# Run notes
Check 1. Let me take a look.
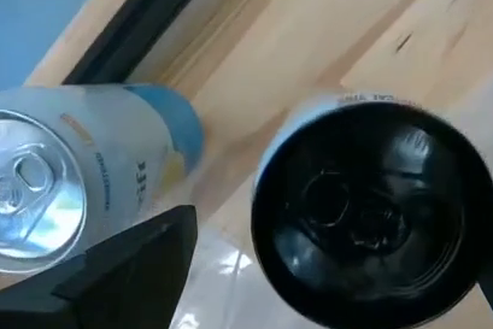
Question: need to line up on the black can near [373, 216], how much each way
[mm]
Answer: right: 7, up: 10

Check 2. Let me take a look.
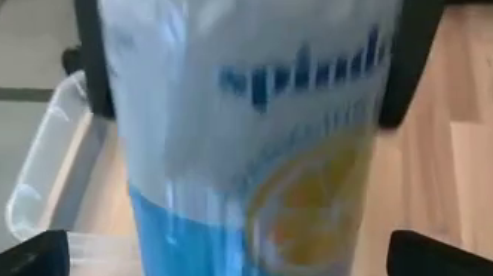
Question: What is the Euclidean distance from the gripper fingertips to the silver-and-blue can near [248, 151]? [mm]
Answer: 25

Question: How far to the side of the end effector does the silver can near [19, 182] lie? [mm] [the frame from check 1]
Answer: left: 97

